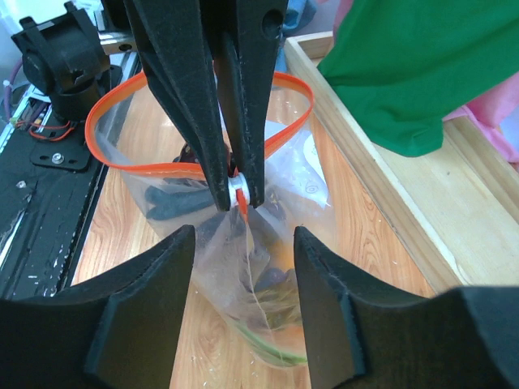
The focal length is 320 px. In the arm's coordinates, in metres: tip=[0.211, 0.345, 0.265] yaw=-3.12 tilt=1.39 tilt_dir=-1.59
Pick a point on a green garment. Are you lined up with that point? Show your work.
Green garment: at (408, 61)
Spot straight below the gripper: (199, 314)
Error right in the picture ≈ 0.257 m
Error up in the picture ≈ 0.334 m
Picture right, in the arm's axes = (cos(yaw), sin(yaw)) = (cos(-3.12), sin(-3.12)) = (-1.000, -0.022)
Picture up, in the arm's axes = (-sin(yaw), cos(yaw)) = (0.022, -1.000)
Move = error right * picture right + error up * picture up = 0.257 * (-1.000, -0.022) + 0.334 * (0.022, -1.000) = (-0.250, -0.340) m
New position = tip + move = (0.211, 0.345) + (-0.250, -0.340) = (-0.039, 0.005) m
Distance to move = sqrt((-0.250)^2 + (-0.340)^2) = 0.422 m
Lined up (within 0.02 m)? 0.422 >= 0.02, so no
